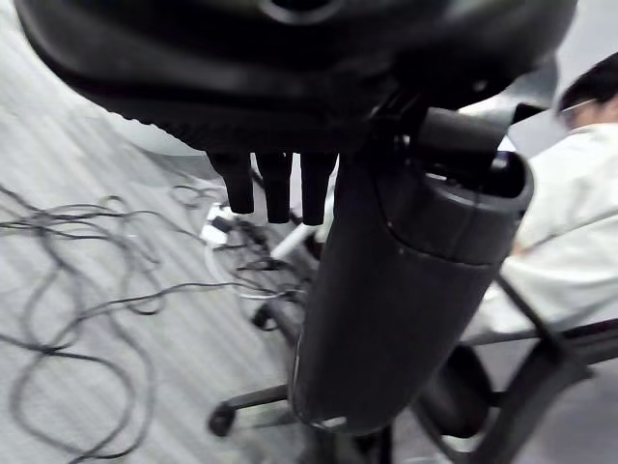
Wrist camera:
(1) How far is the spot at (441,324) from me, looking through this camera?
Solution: 8cm.
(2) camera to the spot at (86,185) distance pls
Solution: 81cm.
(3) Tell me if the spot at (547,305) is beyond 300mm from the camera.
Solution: Yes.
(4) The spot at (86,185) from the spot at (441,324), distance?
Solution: 102cm.
